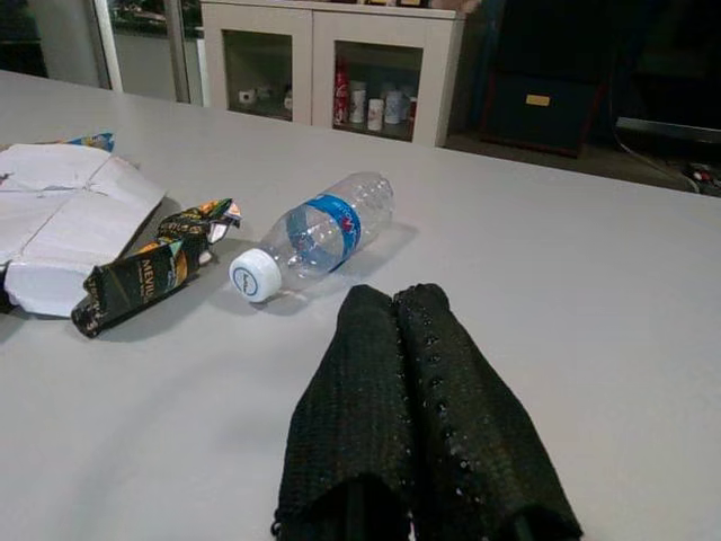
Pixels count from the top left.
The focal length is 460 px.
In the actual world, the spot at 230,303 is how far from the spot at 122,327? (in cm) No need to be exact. about 6 cm
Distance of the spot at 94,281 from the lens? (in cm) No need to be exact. about 23 cm
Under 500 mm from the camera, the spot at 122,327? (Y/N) Y
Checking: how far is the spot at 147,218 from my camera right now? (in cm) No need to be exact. about 34 cm
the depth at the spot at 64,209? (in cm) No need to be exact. about 31 cm
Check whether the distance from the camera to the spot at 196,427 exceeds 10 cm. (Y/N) Y
